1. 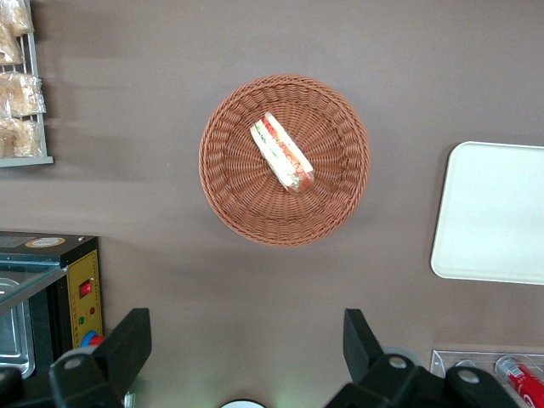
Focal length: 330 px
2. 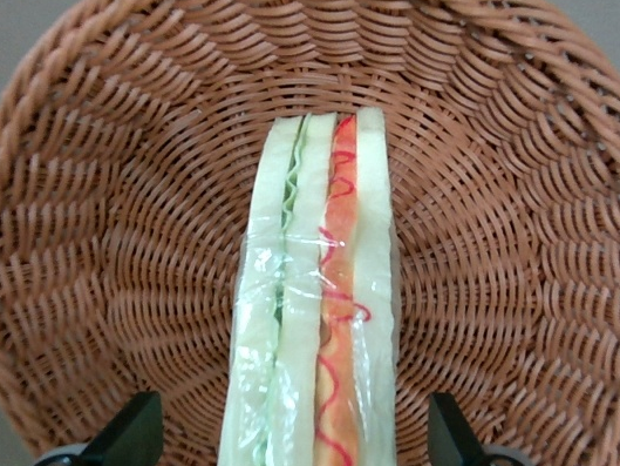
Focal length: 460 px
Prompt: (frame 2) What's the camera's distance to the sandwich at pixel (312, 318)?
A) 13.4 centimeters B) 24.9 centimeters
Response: A

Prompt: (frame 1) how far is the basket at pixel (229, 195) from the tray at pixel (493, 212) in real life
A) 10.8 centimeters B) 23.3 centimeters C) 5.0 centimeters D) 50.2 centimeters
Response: D

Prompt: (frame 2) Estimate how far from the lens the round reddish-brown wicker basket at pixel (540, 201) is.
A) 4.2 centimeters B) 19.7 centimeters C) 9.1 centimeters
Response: B

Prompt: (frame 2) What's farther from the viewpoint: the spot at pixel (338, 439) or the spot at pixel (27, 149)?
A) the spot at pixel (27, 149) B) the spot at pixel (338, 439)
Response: A

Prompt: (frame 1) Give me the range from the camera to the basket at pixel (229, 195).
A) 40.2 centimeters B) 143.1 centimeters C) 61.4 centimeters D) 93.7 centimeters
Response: C

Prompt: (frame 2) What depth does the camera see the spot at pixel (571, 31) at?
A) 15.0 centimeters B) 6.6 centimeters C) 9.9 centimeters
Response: A

